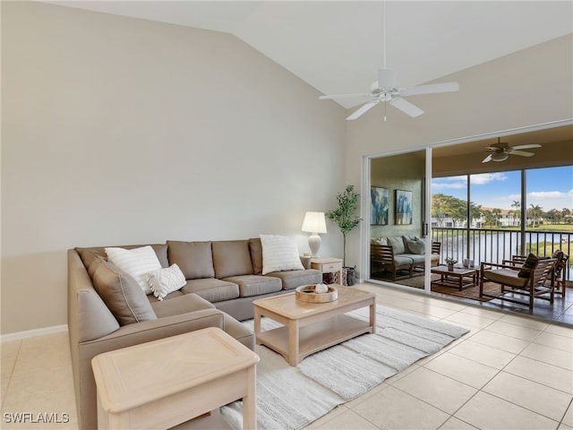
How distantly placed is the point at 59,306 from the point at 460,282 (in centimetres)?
561

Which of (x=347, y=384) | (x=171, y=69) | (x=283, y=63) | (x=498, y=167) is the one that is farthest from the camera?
(x=498, y=167)

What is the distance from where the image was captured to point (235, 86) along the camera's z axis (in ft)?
14.9

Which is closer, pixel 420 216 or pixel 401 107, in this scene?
pixel 401 107

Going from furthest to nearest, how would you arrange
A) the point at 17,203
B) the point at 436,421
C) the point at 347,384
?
the point at 17,203, the point at 347,384, the point at 436,421

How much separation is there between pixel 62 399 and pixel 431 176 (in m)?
4.97

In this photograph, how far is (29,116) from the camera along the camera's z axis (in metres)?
3.19

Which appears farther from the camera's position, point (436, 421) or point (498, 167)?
point (498, 167)

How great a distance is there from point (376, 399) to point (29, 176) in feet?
12.5

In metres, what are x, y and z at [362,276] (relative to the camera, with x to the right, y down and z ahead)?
(1.40, 1.14, 5.74)

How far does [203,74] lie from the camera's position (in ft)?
14.0

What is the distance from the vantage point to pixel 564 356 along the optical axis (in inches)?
108

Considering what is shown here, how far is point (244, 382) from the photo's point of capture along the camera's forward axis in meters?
1.44

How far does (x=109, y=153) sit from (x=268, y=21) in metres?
2.62

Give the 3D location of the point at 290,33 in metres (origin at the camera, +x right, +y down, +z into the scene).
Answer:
(0.06, -2.48, 4.24)

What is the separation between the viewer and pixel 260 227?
4.86 m

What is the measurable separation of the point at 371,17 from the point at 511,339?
3.85 meters

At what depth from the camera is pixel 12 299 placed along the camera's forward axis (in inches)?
125

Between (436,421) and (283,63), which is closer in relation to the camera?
(436,421)

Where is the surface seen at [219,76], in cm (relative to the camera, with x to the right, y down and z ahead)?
(-95, -196, 440)

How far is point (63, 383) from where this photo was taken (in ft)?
7.60

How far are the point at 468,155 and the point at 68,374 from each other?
25.1 feet

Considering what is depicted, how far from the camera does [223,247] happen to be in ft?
13.3
